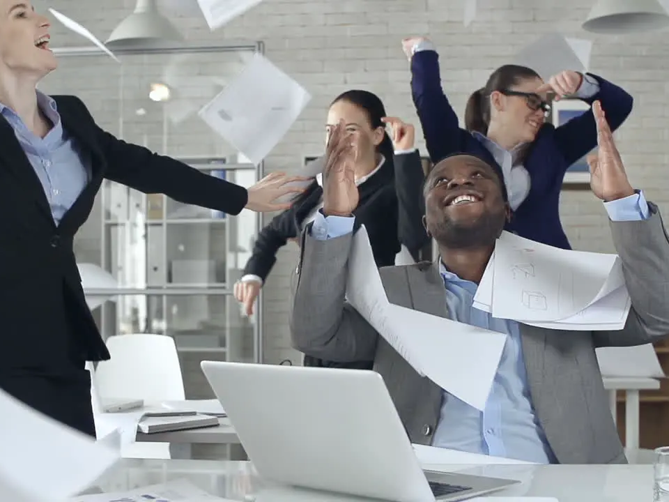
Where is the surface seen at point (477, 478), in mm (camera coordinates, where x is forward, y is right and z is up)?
(1275, 189, -300)

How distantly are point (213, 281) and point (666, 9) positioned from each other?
2.50 metres

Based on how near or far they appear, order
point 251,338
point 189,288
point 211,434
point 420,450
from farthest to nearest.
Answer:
1. point 251,338
2. point 189,288
3. point 211,434
4. point 420,450

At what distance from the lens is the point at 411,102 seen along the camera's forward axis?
6003 millimetres

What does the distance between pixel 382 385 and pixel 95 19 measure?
230 inches

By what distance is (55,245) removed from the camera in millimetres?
1763

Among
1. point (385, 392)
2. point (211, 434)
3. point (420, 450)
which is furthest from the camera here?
point (211, 434)

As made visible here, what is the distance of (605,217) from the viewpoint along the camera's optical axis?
20.0ft

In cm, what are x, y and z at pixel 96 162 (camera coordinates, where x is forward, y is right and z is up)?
(188, -46, 17)

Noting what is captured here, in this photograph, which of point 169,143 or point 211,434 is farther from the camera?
point 169,143

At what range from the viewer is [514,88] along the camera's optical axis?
2.60 meters

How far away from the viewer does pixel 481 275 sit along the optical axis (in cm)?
206

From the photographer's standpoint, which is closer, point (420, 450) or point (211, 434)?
point (420, 450)

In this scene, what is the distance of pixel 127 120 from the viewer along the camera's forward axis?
5189 millimetres

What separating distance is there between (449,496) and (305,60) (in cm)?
535

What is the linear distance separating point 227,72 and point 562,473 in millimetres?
4350

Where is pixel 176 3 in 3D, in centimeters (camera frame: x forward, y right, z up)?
(604, -99, 155)

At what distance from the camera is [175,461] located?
143cm

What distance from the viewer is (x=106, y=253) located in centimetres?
504

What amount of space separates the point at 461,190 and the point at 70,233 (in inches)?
31.4

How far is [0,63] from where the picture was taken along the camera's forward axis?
185cm

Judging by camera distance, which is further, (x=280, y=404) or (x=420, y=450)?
(x=420, y=450)

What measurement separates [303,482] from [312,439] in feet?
0.34
